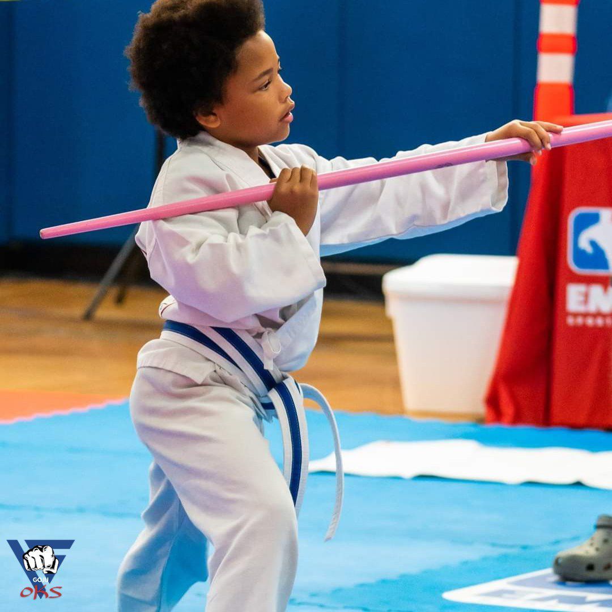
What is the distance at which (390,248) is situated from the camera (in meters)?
12.6

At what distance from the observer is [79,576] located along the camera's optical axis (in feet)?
14.9

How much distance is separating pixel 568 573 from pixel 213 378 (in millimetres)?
1319

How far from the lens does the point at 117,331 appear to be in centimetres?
1079

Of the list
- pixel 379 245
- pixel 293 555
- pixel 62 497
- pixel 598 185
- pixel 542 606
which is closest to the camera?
pixel 293 555

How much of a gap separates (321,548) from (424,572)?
387 millimetres

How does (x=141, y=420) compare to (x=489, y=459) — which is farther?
(x=489, y=459)

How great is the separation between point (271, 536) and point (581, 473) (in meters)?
3.11

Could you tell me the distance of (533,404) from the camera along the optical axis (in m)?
7.31

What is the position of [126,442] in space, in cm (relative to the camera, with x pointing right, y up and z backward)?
(-49, -37, -685)

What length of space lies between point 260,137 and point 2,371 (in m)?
5.56

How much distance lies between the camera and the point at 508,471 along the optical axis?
620 centimetres

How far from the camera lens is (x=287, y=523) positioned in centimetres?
316

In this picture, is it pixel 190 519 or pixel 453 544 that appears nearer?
pixel 190 519

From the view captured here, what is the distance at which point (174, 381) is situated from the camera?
11.1ft

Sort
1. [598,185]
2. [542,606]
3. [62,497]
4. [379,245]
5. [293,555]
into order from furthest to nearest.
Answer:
[379,245] → [598,185] → [62,497] → [542,606] → [293,555]

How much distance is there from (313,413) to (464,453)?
1.16 metres

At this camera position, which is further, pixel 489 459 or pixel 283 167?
pixel 489 459

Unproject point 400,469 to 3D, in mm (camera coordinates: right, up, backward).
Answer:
(233, -404, -6212)

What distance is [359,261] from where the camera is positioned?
42.4 ft

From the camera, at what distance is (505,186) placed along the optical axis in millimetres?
3817

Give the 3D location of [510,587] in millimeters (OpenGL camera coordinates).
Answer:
(362, -499, -4448)

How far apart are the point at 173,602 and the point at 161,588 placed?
6 cm
